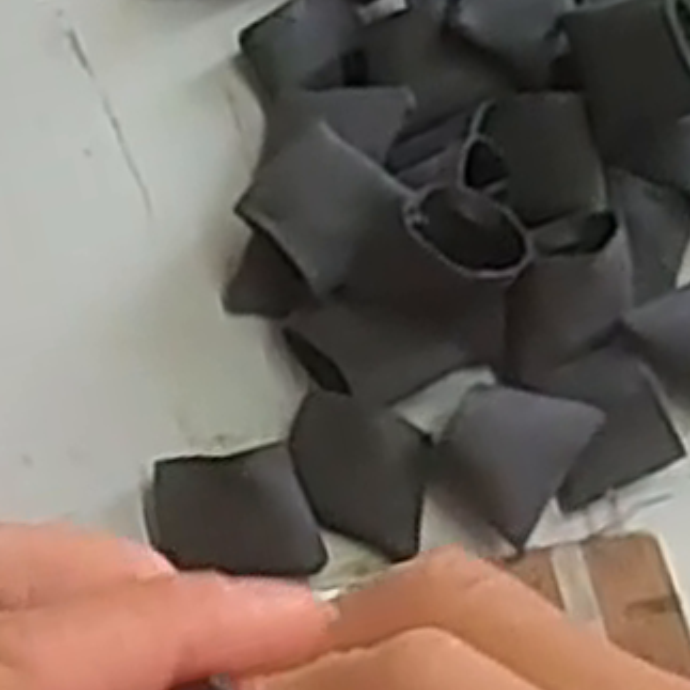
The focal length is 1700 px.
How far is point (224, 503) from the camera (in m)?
0.45
